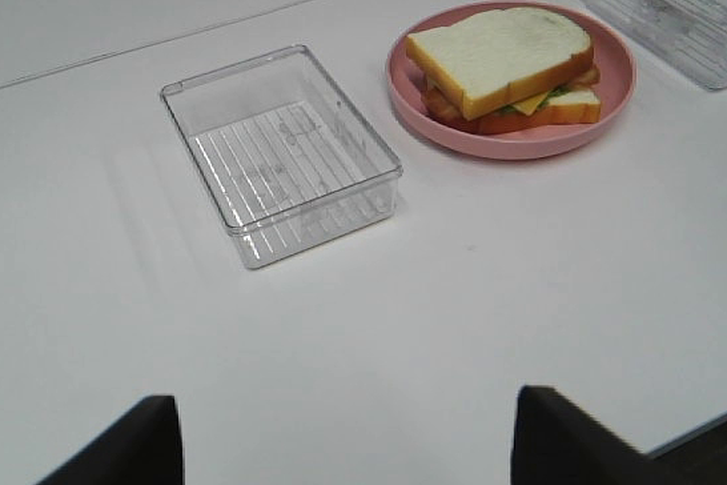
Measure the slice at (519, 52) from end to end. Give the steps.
True size ≈ 13.3 cm
Opposite edges: (432, 79), (587, 32)
Size in pixels = √((587 − 432)² + (79 − 32)²) = 162 px
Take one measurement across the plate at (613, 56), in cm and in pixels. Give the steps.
True size ≈ 20.4 cm
Opposite edges: (388, 80), (634, 80)
Size in pixels = 634 − 388 = 246 px
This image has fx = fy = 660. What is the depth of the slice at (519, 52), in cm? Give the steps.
Distance = focal length × true size / size in pixels = 660 × 13.3 / 162 = 54.2 cm
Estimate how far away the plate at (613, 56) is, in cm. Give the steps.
Distance = focal length × true size / size in pixels = 660 × 20.4 / 246 = 54.7 cm
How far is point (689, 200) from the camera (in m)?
0.49
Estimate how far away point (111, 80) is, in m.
0.65
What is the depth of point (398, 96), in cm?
55.3
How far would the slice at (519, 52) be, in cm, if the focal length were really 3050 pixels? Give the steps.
Distance = focal length × true size / size in pixels = 3050 × 13.3 / 162 = 250.4 cm
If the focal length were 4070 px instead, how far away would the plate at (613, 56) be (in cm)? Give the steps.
Distance = focal length × true size / size in pixels = 4070 × 20.4 / 246 = 337.5 cm
